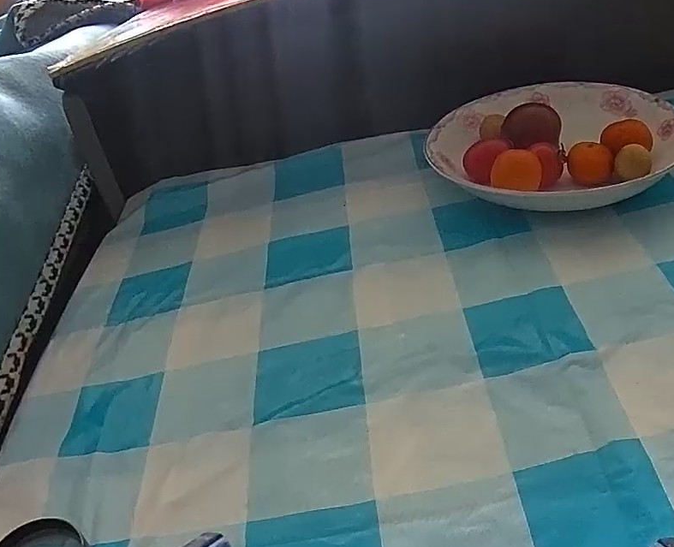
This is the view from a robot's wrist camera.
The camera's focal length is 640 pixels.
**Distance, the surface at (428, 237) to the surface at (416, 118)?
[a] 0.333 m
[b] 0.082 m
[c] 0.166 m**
c

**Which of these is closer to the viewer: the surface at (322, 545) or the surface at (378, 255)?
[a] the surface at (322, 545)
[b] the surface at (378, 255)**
a

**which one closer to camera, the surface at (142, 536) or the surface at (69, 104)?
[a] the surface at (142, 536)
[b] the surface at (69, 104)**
a

